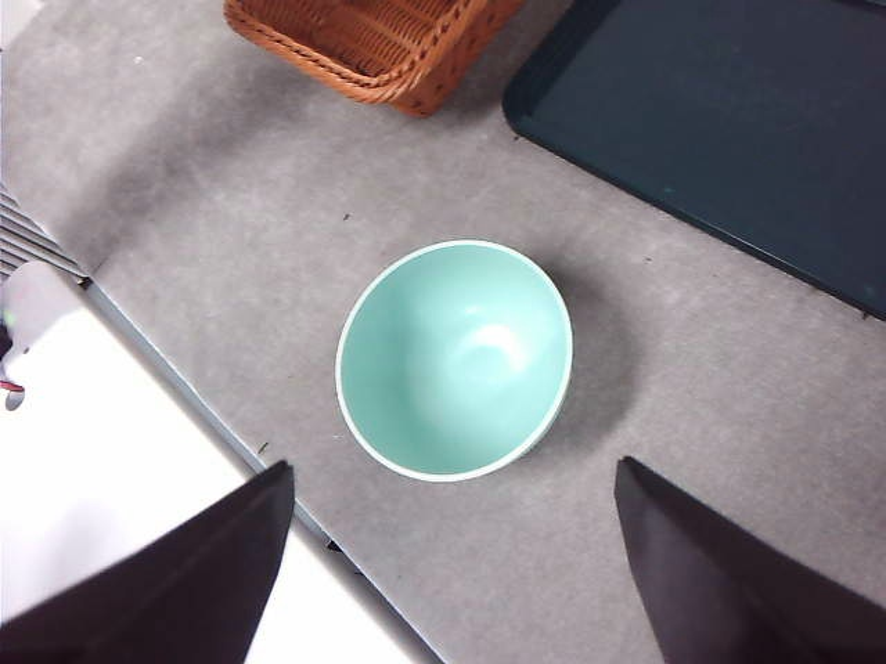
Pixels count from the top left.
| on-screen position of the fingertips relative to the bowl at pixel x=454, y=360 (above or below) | below |
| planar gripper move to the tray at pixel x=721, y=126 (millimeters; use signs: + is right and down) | 146, -52 |
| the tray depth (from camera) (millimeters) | 344 |
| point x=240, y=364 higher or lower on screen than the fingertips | higher |
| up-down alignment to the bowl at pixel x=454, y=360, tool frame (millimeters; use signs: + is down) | 70 |
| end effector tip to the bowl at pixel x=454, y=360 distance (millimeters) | 227 |
